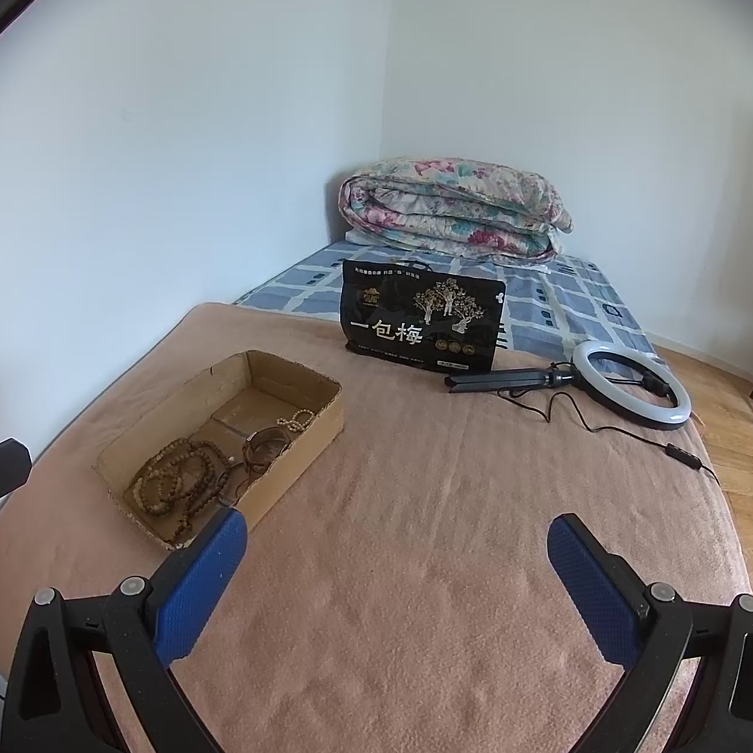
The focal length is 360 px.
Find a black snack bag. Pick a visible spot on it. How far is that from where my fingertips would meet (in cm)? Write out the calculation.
Where the fingertips would meet: at (396, 504), depth ≈ 12.9 cm
Black snack bag: at (406, 314), depth ≈ 51.3 cm
Ahead = object depth − fingertip depth = 51.3 − 12.9 = 38.4 cm
Right of the fingertips ≈ 1.7 cm
Down from the fingertips ≈ -16.5 cm
Total distance = √(ahead² + right² + down²) = √(38.4² + 1.7² + (-16.5)²) = 41.8 cm
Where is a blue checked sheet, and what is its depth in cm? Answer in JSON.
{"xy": [560, 304], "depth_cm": 85.2}
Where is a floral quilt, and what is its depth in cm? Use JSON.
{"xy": [465, 208], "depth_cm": 100.2}
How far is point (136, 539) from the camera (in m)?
0.287
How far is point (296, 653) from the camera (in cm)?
23.2
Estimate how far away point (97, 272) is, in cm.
39.8
